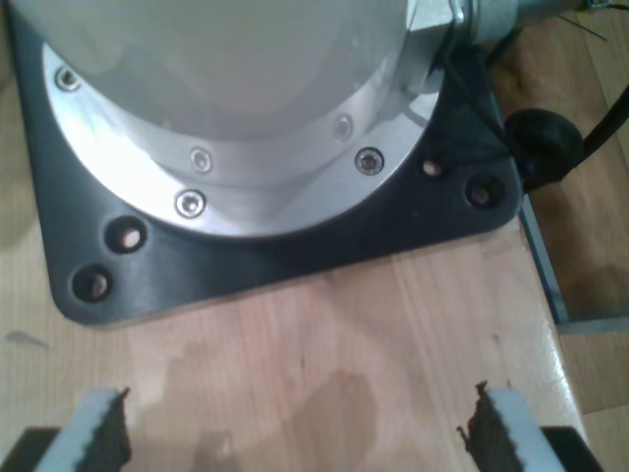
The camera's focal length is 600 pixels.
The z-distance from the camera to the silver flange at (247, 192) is 18 cm.
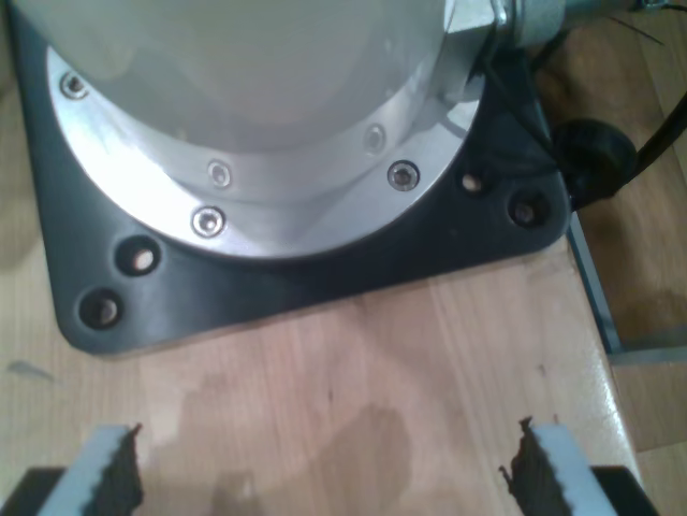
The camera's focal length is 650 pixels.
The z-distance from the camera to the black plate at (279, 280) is 19 cm.
